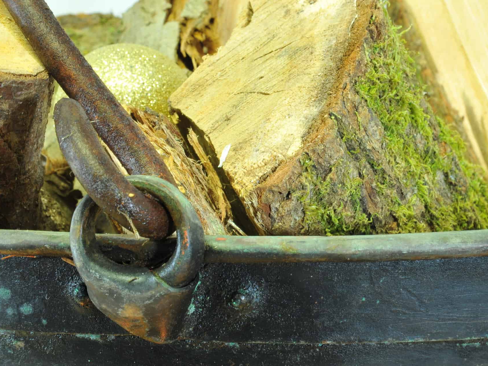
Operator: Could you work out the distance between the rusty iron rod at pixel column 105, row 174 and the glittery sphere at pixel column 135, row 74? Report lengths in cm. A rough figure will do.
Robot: I'd say 20 cm.
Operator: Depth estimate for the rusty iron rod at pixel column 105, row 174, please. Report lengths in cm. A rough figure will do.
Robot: Roughly 29 cm.
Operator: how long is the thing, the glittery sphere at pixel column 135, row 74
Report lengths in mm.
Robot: Somewhere around 70 mm.
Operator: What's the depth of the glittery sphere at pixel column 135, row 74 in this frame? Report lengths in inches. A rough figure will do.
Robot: Roughly 19 in.
